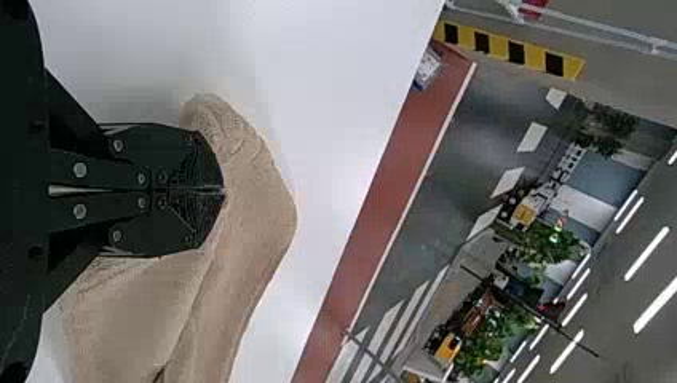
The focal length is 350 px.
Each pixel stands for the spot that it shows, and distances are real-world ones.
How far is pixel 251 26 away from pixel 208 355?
0.367 metres

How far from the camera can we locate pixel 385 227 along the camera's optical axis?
3001 millimetres

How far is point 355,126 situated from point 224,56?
20.9 centimetres

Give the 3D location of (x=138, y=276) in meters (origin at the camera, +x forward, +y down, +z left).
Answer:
(0.284, 0.072, 0.166)

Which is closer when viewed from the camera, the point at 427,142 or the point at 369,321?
the point at 427,142

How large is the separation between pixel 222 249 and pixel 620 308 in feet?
26.438

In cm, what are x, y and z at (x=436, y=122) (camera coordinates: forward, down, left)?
(270.2, -53.3, -76.6)

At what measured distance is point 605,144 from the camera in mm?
11432

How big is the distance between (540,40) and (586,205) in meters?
11.920

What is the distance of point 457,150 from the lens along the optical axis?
11.364 feet

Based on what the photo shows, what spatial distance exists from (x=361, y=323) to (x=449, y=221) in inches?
72.74

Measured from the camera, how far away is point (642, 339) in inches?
186.22

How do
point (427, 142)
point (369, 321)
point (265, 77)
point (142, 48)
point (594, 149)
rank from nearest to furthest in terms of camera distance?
point (142, 48)
point (265, 77)
point (427, 142)
point (369, 321)
point (594, 149)

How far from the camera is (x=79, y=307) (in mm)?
262

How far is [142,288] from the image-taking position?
290mm

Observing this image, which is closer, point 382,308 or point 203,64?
point 203,64

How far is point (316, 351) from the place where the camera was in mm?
3278

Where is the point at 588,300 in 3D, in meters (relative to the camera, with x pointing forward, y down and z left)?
(8.295, 2.687, -6.052)

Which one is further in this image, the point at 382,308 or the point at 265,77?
the point at 382,308

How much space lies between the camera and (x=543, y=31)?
1.650 meters

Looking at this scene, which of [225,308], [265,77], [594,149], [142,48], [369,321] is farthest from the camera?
[594,149]

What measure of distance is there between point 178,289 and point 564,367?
8912 millimetres

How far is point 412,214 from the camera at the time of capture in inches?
133.45
